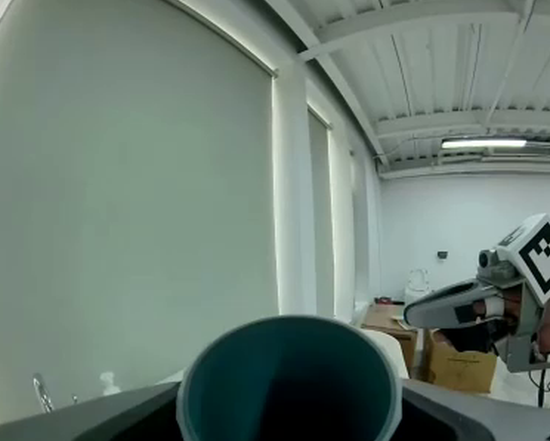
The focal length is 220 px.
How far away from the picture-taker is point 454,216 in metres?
3.274

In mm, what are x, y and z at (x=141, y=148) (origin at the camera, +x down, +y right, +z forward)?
(-286, -500, 798)

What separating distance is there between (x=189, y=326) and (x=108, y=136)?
78.4cm

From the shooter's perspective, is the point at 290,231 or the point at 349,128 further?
the point at 349,128

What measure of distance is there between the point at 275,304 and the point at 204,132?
1.051 m

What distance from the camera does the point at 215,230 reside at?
41.21 inches

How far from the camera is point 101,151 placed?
0.672 meters

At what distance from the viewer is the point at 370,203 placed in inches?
124.94

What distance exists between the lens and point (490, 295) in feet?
0.525

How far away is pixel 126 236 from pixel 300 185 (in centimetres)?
102.7

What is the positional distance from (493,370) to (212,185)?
2.316 m

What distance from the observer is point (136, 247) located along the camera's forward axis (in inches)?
28.86

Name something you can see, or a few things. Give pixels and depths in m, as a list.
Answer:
- round plastic cup (289,404): 0.086 m

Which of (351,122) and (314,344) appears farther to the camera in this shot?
(351,122)

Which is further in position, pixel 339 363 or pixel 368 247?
pixel 368 247

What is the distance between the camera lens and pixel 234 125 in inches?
49.12

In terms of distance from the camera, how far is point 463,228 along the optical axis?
124.61 inches

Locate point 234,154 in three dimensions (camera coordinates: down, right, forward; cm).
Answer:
(-35.8, -21.8, 122.2)
